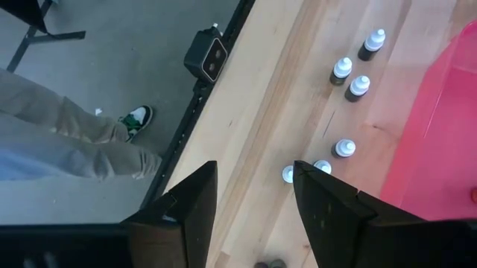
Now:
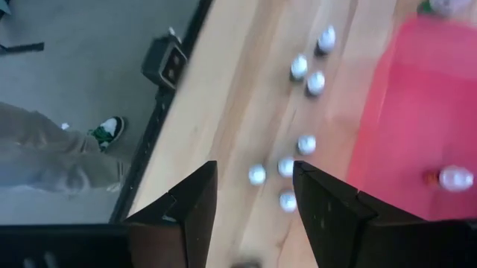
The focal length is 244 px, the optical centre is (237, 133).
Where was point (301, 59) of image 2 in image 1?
[345, 59]
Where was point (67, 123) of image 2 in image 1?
[100, 108]
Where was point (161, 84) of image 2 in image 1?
[201, 77]
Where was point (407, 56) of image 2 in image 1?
[463, 64]
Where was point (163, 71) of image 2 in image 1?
[204, 64]
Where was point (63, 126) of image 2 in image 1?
[96, 112]
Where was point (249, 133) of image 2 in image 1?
[284, 132]
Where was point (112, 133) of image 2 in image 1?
[140, 121]
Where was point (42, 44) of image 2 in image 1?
[83, 32]
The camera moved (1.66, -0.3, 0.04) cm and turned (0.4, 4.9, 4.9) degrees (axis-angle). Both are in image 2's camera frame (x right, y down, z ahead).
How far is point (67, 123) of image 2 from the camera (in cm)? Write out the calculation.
In image 1: (100, 108)
Lens distortion: small
Corrected for the turn = (100, 108) rotated by (-0.4, -4.9, -4.9) degrees = (70, 122)
Parallax in x = 70 − 67 = 3 px, too small to triangulate
Depth by eye ≈ 129.6 cm
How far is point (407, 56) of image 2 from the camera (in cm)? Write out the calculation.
In image 1: (463, 64)
Lens distortion: small
Corrected for the turn = (463, 64) rotated by (-0.4, -4.9, -4.9) degrees = (421, 54)
Parallax in x = 421 − 407 = 14 px
Pixels from centre = 421 − 237 = 184 px
Depth = (focal length × move right − pixels from centre × move ahead) ÷ parallax = (244 × 1.66 − 184 × 0.04) ÷ 14 = (405.04 − 7.36) ÷ 14 = 397.68 ÷ 14 = 28.4 cm
